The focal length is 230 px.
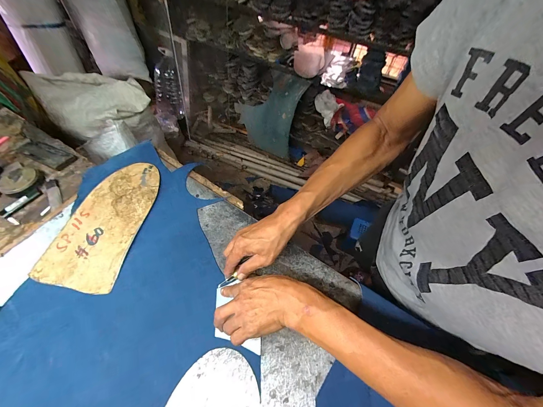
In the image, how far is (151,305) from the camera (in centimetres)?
38.2

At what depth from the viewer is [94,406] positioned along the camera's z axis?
30.7cm

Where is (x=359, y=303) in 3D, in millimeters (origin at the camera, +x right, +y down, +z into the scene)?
(152, 173, 391)

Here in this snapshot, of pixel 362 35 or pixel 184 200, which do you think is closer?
pixel 184 200

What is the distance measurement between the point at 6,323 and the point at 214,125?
166.5cm

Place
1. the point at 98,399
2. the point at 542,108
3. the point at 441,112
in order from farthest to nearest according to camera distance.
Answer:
1. the point at 98,399
2. the point at 441,112
3. the point at 542,108

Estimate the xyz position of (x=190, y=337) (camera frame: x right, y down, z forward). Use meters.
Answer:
(-0.128, 0.213, 0.361)

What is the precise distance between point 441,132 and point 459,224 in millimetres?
107

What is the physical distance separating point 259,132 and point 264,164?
0.251 metres

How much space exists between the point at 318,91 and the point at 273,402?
61.88 inches

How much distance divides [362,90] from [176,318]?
4.406ft

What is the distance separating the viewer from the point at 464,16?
219 millimetres

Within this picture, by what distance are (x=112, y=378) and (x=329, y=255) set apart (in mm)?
1239

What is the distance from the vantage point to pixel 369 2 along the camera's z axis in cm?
101.2

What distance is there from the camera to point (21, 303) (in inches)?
15.05

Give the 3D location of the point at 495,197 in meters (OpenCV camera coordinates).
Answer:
(0.206, -0.005, 0.209)

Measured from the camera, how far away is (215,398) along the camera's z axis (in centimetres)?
32.6

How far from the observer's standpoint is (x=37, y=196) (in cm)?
52.3

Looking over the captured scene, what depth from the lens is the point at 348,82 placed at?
1263mm

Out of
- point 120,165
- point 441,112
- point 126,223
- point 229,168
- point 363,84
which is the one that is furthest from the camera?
point 229,168

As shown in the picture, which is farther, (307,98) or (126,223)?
(307,98)

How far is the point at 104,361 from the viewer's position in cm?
33.6

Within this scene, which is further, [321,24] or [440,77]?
[321,24]
